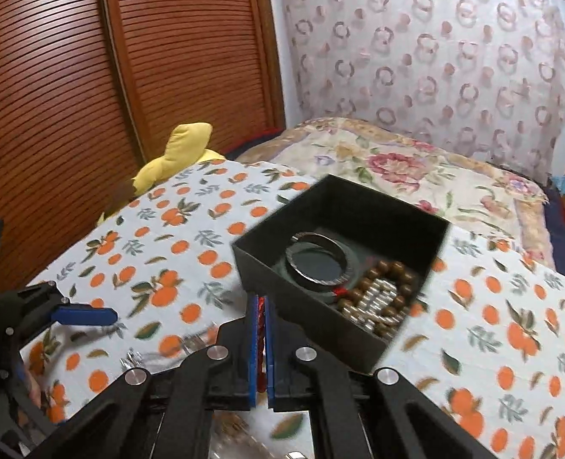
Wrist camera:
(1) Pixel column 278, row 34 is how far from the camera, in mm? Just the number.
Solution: 1716
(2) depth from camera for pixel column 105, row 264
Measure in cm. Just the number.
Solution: 26.0
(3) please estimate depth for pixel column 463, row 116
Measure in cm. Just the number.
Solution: 142.5
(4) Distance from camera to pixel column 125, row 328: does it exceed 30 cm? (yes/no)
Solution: No.
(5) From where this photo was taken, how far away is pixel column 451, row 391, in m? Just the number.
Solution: 0.132
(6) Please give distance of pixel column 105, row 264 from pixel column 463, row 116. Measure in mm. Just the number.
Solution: 2105
